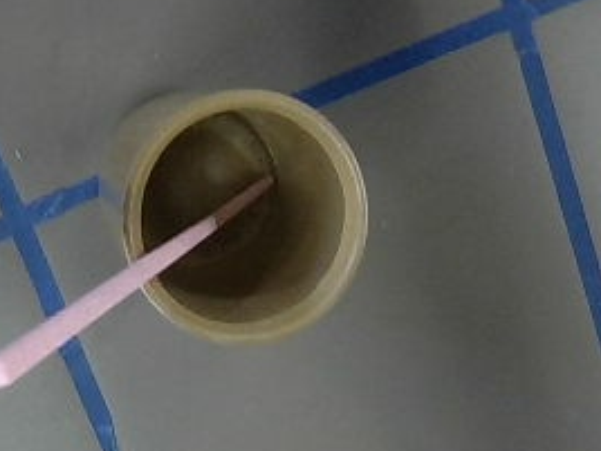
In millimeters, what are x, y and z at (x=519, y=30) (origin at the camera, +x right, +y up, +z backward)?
(94, 84, -490)

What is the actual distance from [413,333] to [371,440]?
0.181 ft

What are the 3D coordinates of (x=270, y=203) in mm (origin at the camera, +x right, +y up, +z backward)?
(-13, 10, -455)

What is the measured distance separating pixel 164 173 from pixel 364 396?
0.143 meters

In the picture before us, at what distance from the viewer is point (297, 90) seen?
470 millimetres

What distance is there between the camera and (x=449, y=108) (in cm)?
48.8

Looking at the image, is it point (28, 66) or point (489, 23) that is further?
point (489, 23)

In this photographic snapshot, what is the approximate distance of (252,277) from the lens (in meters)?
0.417

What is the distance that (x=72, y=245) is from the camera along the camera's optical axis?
45.5cm

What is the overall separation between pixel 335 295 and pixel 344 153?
0.046 meters

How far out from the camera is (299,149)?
38.7 cm

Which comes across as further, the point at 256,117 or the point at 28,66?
the point at 28,66

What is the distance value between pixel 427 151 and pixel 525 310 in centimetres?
9.1

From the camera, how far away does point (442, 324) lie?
1.644 feet

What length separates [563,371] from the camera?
519mm

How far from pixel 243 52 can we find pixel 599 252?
19.2 cm

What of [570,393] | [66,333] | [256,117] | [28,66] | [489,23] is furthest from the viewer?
[570,393]

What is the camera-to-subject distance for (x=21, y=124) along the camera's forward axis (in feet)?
1.454

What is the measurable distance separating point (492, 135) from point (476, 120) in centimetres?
1.0

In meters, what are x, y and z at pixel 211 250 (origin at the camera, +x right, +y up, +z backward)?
(-0.039, -0.011, -0.459)

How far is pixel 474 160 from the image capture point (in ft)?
1.620

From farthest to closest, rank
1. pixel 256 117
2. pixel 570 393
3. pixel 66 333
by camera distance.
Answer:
pixel 570 393
pixel 256 117
pixel 66 333

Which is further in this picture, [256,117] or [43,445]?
[43,445]
